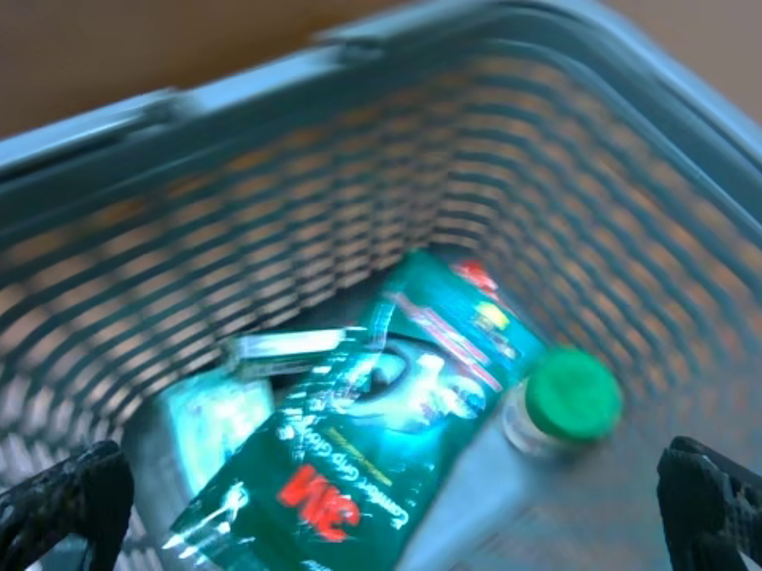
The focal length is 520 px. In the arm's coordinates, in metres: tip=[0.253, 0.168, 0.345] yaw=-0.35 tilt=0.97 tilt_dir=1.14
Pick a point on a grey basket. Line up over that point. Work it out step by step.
Grey basket: at (489, 132)
Going straight down, the gripper lands at: (343, 546)
Gap right in the image ≈ 0.084 m
Gap up in the image ≈ 0.266 m
Image right, in the arm's axes = (cos(yaw), sin(yaw)) = (cos(-0.35), sin(-0.35)) = (0.939, -0.343)
Image up, in the arm's axes = (-sin(yaw), cos(yaw)) = (0.343, 0.939)
Move = gap right × image right + gap up × image up = 0.084 × (0.939, -0.343) + 0.266 × (0.343, 0.939) = (0.170, 0.221) m
Target = tip + move = (0.253, 0.168) + (0.170, 0.221) = (0.423, 0.389) m
Length of the move = √(0.170² + 0.221²) = 0.279 m
Already lined up (within 0.02 m)? 0.279 ≥ 0.02, so no
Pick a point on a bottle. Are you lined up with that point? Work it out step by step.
Bottle: at (564, 405)
Going straight down, the gripper lands at: (343, 546)
Gap right in the image ≈ 0.155 m
Gap up in the image ≈ 0.095 m
Image right, in the arm's axes = (cos(yaw), sin(yaw)) = (cos(-0.35), sin(-0.35)) = (0.939, -0.343)
Image up, in the arm's axes = (-sin(yaw), cos(yaw)) = (0.343, 0.939)
Move = gap right × image right + gap up × image up = 0.155 × (0.939, -0.343) + 0.095 × (0.343, 0.939) = (0.178, 0.036) m
Target = tip + move = (0.253, 0.168) + (0.178, 0.036) = (0.431, 0.204) m
Length of the move = √(0.178² + 0.036²) = 0.182 m
Lined up (within 0.02 m)? 0.182 ≥ 0.02, so no
